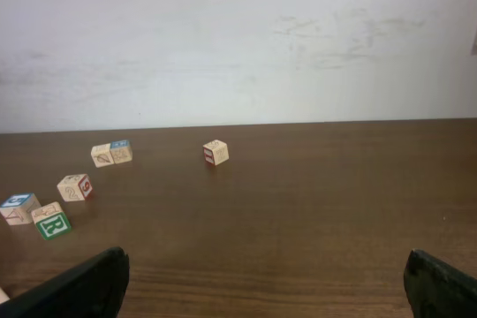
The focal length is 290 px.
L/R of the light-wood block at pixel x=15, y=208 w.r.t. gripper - left
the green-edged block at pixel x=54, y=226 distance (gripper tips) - 38.0 cm
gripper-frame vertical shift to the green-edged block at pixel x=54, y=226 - 15.7 cm down
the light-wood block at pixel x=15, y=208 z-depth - 37.6 cm
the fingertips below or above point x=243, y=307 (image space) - above
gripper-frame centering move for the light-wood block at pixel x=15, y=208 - 33.2 cm left and 14.6 cm down
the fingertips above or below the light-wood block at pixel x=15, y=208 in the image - below
